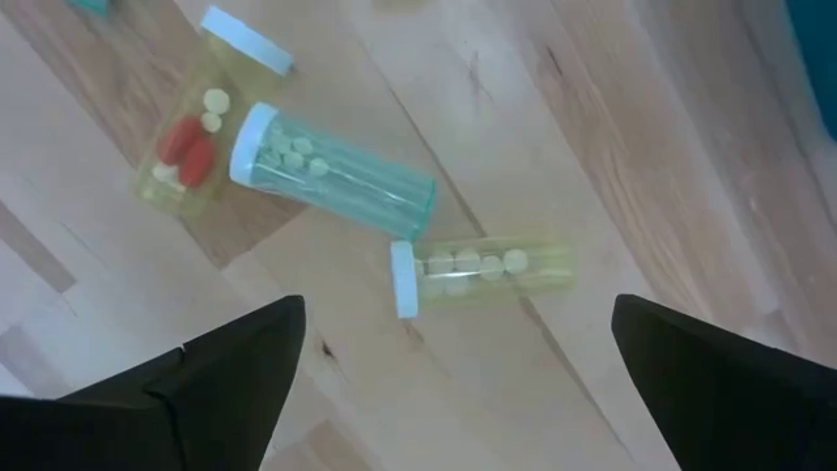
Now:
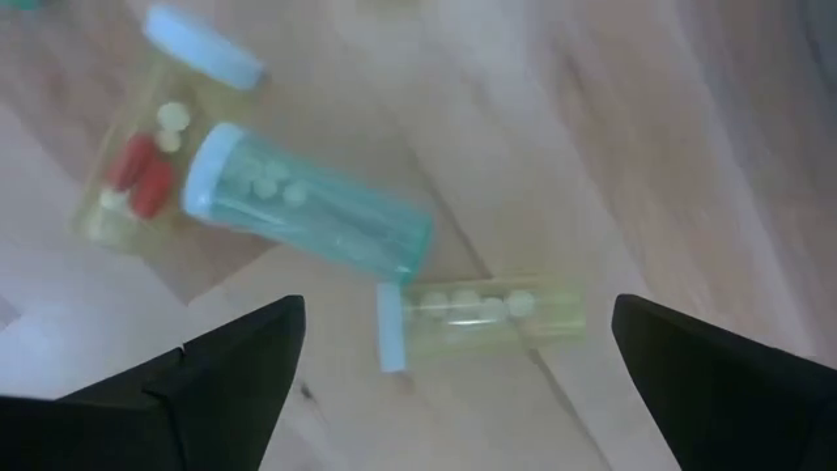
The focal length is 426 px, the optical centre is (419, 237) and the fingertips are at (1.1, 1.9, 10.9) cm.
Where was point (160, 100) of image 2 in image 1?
[207, 86]
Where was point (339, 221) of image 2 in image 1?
[357, 187]
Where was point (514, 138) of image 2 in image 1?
[504, 115]
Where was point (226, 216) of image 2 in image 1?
[264, 181]
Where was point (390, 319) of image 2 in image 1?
[404, 273]
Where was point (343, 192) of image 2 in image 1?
[360, 163]
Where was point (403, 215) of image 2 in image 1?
[411, 180]
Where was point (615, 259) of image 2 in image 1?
[595, 218]
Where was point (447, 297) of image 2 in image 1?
[452, 256]
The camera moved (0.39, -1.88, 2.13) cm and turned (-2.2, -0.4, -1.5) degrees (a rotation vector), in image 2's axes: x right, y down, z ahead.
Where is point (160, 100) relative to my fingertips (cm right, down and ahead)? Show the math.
Same point in image 1: (207, 86)
Lens distortion: small
Without the rotation = (207, 86) rotated by (2.2, 0.4, 1.5) degrees = (212, 62)
Parallax in x = 212 - 160 = 52 px
Pixels from centre = 212 - 419 = -207 px
Depth = (focal length * move right - pixels from centre * move ahead) / parallax = (426 * 0.39 - (-207) * 2.13) / 52 = (166.14 - (-440.91)) / 52 = 607.05 / 52 = 11.7 cm
Right of the camera = (x - centre x) * depth / focal length = (160 - 419) * 11.7 / 426 = -7.1 cm
Down from the camera = (y - centre y) * depth / focal length = (100 - 237) * 11.7 / 426 = -3.8 cm
Offset = (right, down, depth) - fingertips = (-7.1, -3.8, 11.7) - (1.1, 1.9, 10.9) = (-8.2, -5.7, 0.8) cm
Between the fingers? no
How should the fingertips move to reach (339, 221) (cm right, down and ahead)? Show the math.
Same point in image 1: (357, 187)
Lens distortion: small
Without the rotation = (357, 187) rotated by (2.2, 0.4, 1.5) degrees = (361, 169)
Parallax in y = 169 - 221 = -52 px
Pixels from centre = 169 - 237 = -68 px
Depth = (focal length * move down - pixels from centre * move ahead) / parallax = (426 * (-1.88) - (-68) * 2.13) / (-52) = (-800.88 - (-144.84)) / (-52) = -656.04 / (-52) = 12.6 cm
Right of the camera = (x - centre x) * depth / focal length = (339 - 419) * 12.6 / 426 = -2.4 cm
Down from the camera = (y - centre y) * depth / focal length = (221 - 237) * 12.6 / 426 = -0.5 cm
Offset = (right, down, depth) - fingertips = (-2.4, -0.5, 12.6) - (1.1, 1.9, 10.9) = (-3.5, -2.4, 1.7) cm
Between the fingers? no
